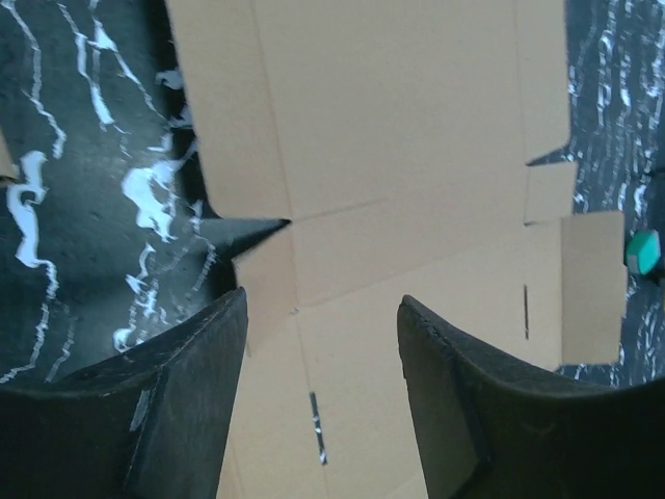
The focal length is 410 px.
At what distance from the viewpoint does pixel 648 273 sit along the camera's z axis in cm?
57.3

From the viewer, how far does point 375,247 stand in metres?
0.295

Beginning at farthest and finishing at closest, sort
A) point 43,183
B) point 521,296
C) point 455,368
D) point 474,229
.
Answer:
point 521,296 → point 474,229 → point 43,183 → point 455,368

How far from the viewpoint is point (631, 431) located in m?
0.040

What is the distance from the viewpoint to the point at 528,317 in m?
0.418

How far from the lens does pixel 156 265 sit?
0.215 meters

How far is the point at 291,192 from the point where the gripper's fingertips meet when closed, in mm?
112

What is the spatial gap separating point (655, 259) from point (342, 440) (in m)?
0.504

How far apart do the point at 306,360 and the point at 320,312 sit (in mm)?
33

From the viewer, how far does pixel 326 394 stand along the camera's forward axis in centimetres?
28.6

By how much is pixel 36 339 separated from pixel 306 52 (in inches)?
8.36

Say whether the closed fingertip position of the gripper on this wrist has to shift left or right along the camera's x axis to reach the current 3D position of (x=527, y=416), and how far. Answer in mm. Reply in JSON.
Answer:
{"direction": "right", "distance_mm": 28}

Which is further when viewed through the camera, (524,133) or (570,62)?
(570,62)

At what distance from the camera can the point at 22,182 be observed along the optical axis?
0.588 feet

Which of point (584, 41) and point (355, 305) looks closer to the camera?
point (355, 305)

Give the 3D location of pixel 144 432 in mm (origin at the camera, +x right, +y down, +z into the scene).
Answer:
(-30, 30, 68)

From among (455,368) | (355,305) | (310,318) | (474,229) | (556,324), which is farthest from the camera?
(556,324)

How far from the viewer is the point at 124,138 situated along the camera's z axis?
0.199 metres

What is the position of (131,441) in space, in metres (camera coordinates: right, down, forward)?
(-0.030, 0.029, 0.063)

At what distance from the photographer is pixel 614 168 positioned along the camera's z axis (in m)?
0.489

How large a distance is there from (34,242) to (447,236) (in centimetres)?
27.8

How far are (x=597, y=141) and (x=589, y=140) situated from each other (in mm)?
20

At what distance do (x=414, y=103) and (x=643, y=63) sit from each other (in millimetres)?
405

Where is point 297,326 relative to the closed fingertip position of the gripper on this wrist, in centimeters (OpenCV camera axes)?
(-1.6, 3.0, 11.6)

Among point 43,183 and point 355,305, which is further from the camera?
point 355,305

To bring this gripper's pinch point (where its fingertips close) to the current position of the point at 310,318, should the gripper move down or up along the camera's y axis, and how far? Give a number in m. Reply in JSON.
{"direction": "down", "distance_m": 0.025}

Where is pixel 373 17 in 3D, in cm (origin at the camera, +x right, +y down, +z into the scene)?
(3.3, -15.8, 27.1)
